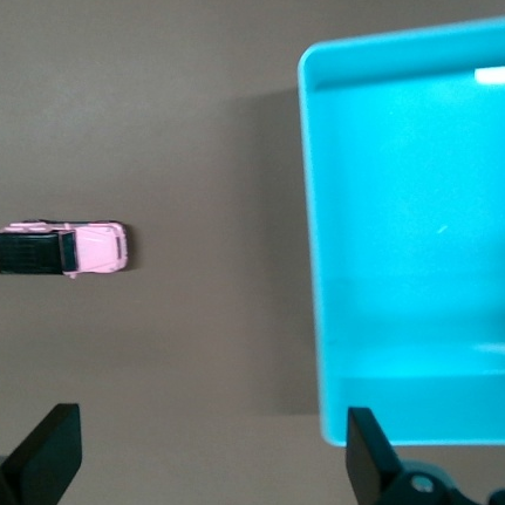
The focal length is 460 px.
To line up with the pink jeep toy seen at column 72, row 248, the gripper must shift left.
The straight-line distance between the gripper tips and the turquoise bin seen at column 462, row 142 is 13.2 inches.
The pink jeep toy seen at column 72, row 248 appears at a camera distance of 15.3 inches.
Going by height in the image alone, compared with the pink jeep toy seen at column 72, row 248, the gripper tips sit lower.
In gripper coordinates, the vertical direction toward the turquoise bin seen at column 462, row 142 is up.
